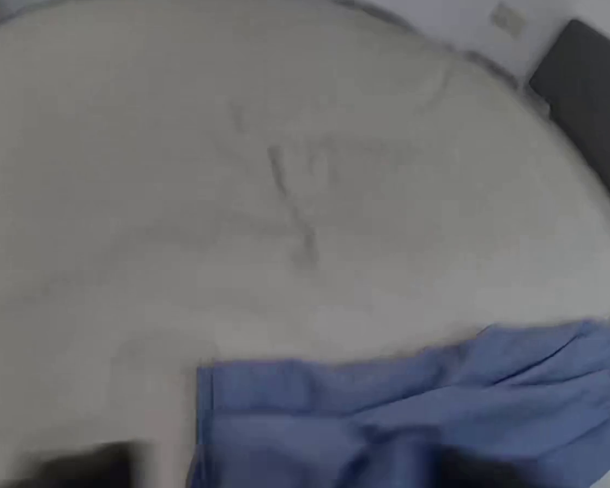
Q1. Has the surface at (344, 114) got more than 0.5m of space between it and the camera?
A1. No.

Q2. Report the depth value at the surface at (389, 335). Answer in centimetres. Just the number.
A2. 17.5

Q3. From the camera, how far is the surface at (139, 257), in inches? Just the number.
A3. 6.3

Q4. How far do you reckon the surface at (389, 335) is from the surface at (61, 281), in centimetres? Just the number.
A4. 19.5

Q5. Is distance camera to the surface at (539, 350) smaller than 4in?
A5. No.

